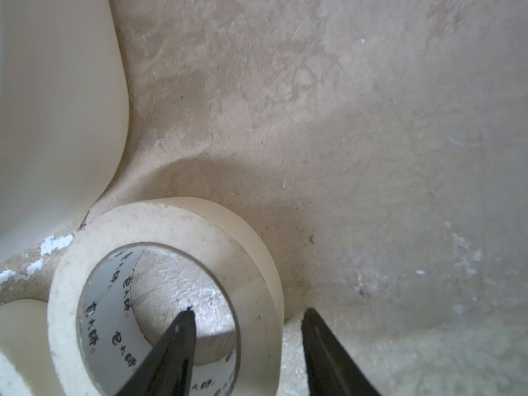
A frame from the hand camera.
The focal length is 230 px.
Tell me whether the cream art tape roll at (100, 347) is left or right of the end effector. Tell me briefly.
That's left.
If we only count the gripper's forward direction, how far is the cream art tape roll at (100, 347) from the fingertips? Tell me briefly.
1.0 centimetres more.
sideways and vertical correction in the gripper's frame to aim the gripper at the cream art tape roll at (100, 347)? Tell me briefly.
The gripper should go 7.7 centimetres left and 3.2 centimetres down.
